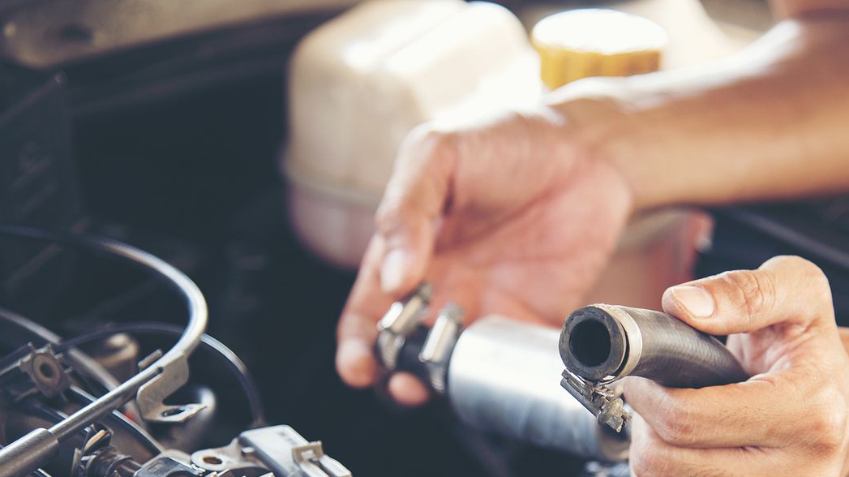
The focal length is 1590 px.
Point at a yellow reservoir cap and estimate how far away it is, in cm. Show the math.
Location: (597, 45)
Endpoints: (533, 45), (666, 41)
Span in pixels = sqrt((666 - 533)^2 + (45 - 41)^2) = 133 px
Actual span ≈ 7.4 cm
Depth = focal length * actual span / span in pixels = 1590 * 7.4 / 133 = 88.5 cm
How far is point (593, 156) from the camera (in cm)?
78.7
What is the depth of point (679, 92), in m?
0.835
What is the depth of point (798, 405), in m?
0.550
